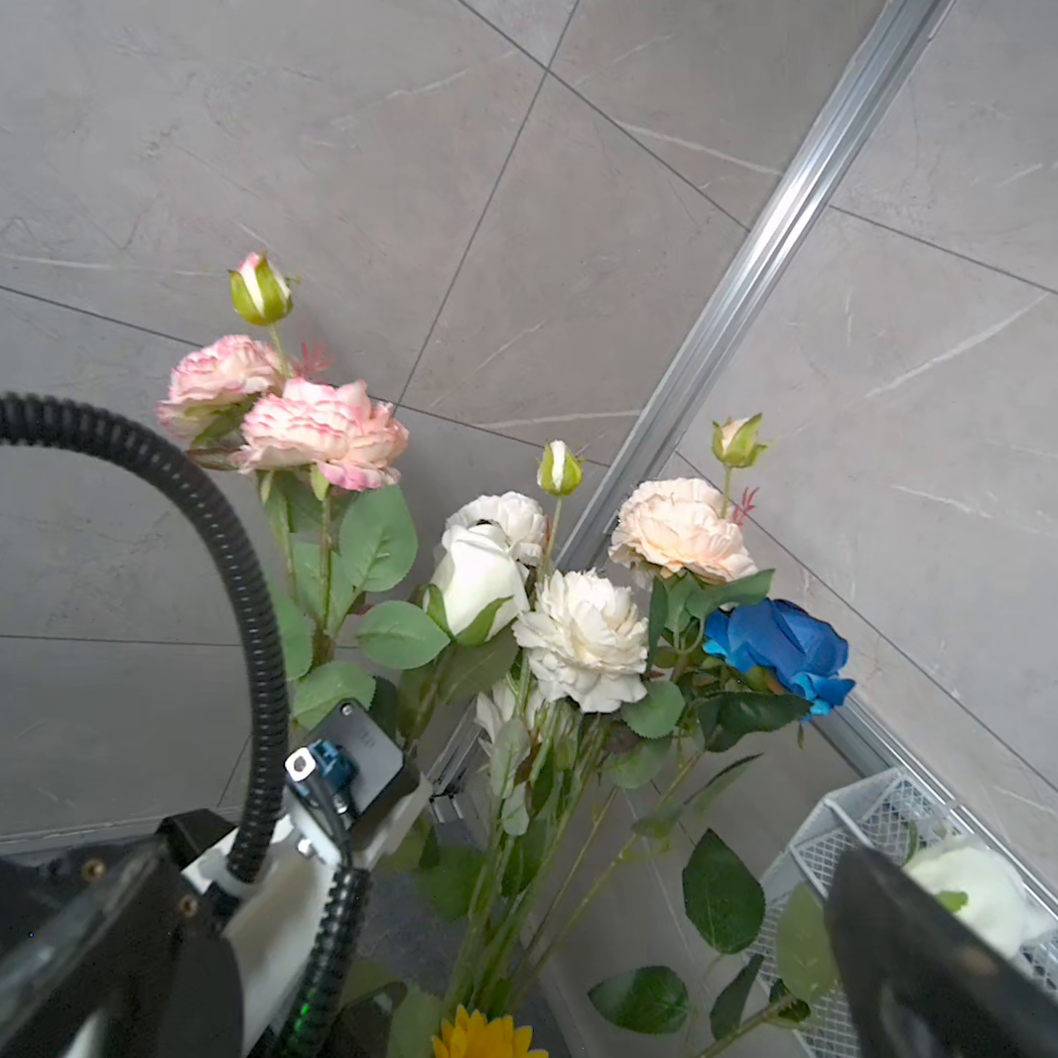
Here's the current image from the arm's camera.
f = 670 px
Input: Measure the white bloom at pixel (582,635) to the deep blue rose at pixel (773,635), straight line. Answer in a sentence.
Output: The distance of the white bloom at pixel (582,635) from the deep blue rose at pixel (773,635) is about 101 mm.
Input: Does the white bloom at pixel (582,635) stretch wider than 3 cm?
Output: yep
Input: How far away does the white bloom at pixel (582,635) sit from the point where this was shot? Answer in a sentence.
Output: In this image, the depth of the white bloom at pixel (582,635) is roughly 322 mm.
